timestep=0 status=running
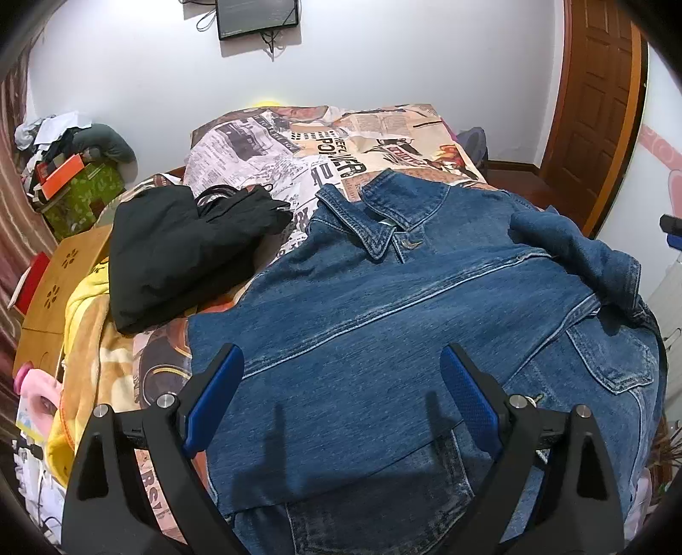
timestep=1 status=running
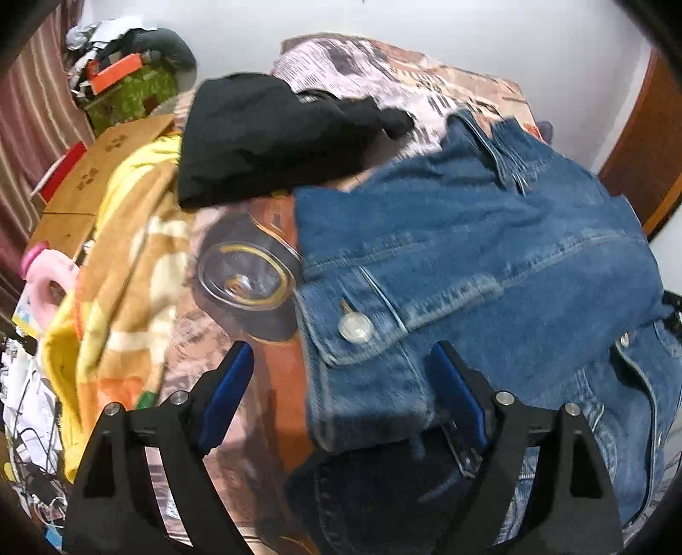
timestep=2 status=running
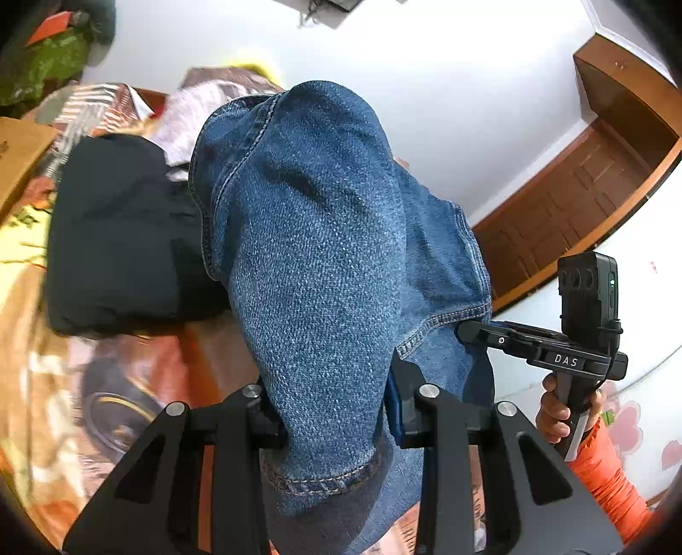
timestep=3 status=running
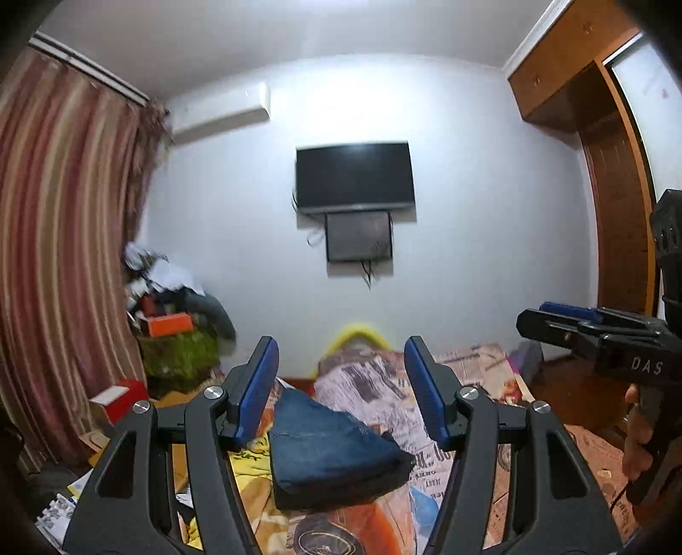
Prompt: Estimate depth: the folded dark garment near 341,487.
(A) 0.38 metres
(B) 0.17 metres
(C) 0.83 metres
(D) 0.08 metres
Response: A

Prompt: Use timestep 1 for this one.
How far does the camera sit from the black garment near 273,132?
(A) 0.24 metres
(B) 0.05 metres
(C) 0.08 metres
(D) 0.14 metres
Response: A

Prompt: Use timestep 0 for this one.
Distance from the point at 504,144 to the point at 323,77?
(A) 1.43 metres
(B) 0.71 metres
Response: A

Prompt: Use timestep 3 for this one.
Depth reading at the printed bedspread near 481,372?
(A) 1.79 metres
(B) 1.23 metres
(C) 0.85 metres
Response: C

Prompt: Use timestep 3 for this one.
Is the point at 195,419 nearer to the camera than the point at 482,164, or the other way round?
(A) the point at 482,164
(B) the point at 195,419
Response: B

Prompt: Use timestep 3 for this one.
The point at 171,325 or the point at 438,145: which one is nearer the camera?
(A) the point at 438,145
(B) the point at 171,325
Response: B

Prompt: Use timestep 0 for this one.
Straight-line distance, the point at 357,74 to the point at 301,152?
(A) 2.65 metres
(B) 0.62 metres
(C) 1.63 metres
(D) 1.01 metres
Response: D

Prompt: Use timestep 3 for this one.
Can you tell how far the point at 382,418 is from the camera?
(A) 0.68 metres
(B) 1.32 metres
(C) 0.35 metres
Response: A

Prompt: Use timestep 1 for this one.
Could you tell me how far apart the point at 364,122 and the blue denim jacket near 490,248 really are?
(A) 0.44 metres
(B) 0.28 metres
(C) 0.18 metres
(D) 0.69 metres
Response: C

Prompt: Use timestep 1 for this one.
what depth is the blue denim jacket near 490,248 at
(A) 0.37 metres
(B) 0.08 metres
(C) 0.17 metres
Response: C

